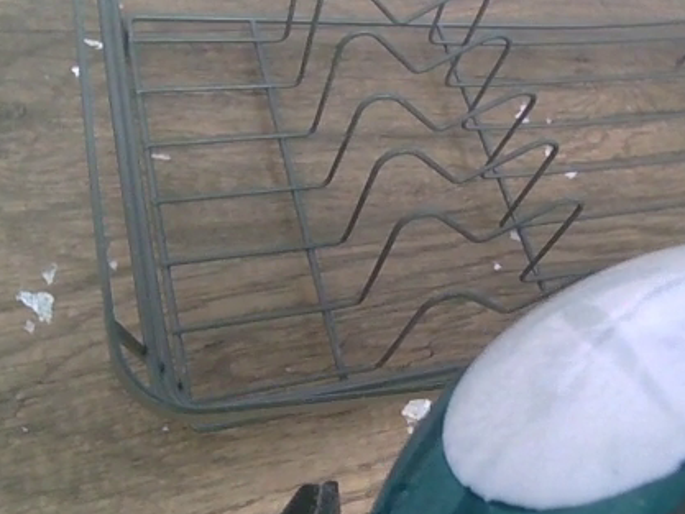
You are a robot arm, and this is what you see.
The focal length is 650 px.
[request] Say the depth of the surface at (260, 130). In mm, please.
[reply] Close to 330 mm.
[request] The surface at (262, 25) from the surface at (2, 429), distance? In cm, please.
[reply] Somewhere around 24.0 cm.
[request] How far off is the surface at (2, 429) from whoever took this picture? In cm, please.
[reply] Its depth is about 24.2 cm.
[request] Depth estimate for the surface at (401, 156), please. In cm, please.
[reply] Depth: 34.5 cm.
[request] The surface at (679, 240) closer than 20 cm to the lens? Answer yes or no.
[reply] No.
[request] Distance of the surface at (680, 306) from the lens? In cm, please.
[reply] Estimated at 7.0 cm.
